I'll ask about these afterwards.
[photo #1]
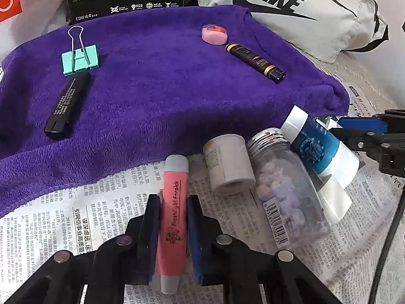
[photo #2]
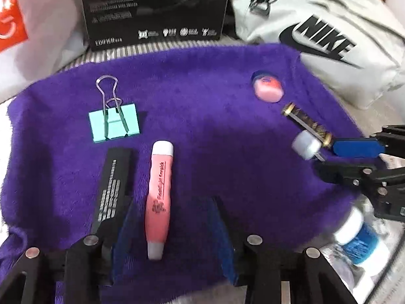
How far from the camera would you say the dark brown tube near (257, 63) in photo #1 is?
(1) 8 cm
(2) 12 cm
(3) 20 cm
(3) 20 cm
